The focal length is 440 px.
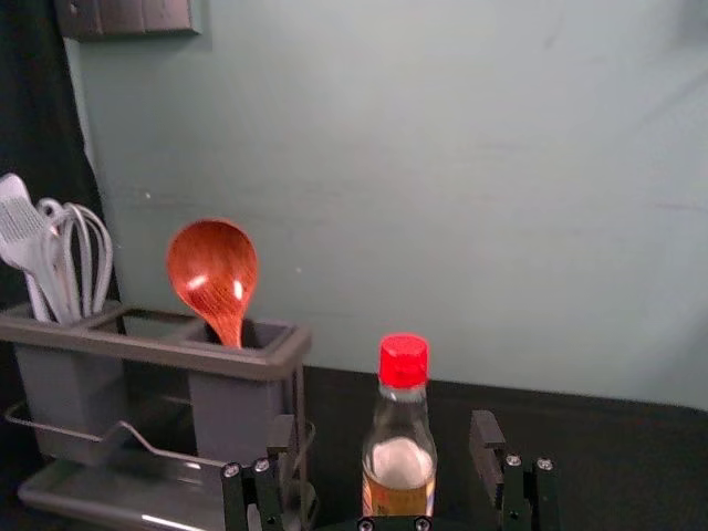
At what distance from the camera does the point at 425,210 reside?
2.604ft

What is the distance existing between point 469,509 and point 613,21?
0.719 meters

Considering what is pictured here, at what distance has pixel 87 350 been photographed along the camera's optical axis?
288mm

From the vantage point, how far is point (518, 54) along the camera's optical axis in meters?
0.697

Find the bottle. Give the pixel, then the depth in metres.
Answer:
[401,458], 0.261 metres

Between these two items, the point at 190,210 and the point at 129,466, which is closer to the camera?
the point at 129,466

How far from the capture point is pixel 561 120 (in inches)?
28.03

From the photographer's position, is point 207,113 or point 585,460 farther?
point 207,113

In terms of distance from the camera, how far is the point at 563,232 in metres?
0.760

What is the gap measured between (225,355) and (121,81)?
794 millimetres

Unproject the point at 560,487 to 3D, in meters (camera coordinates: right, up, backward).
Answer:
(0.183, -0.196, -0.383)

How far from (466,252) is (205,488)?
61.4 centimetres

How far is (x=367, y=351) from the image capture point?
35.27 inches

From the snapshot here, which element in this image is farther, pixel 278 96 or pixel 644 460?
pixel 278 96

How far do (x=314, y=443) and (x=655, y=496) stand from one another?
1.007 ft

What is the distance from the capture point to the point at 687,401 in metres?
0.804

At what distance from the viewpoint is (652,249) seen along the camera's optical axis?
0.742 m

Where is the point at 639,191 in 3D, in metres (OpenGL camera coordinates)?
(0.478, 0.124, -0.721)
